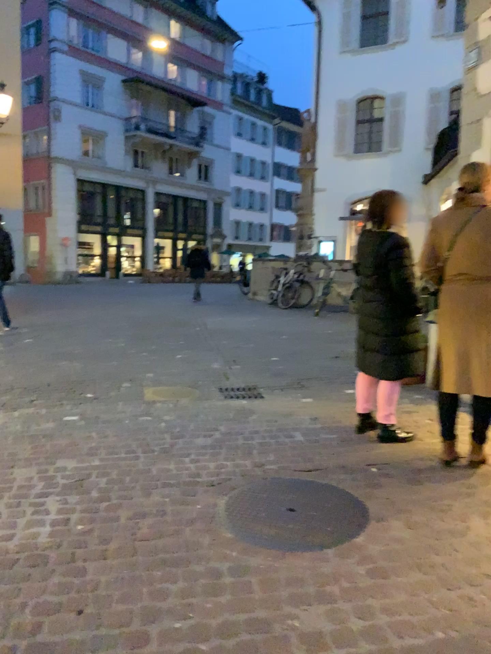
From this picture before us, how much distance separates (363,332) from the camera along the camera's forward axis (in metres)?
3.55

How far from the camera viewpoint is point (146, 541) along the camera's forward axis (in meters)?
2.34

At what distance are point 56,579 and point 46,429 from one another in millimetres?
1824

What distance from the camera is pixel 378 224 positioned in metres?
3.40

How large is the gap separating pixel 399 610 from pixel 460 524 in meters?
0.74

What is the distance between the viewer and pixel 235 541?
235 centimetres

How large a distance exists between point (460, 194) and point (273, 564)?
2196 millimetres

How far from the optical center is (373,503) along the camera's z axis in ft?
8.81

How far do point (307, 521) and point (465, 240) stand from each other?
1.69 meters

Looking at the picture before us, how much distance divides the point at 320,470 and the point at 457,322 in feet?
3.71

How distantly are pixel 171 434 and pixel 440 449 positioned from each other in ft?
5.68

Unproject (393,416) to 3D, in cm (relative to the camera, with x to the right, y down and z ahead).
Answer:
(106, 69, 387)

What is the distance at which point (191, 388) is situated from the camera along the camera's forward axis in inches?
191

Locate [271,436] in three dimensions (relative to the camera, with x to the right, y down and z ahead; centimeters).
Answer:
(18, 79, 367)

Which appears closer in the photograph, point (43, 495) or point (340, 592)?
point (340, 592)

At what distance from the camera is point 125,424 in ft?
12.8

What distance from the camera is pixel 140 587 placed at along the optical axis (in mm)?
2021

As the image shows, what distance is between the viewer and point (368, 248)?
11.4 ft

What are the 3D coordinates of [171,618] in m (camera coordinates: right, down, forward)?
(-0.25, 1.02, 1.85)
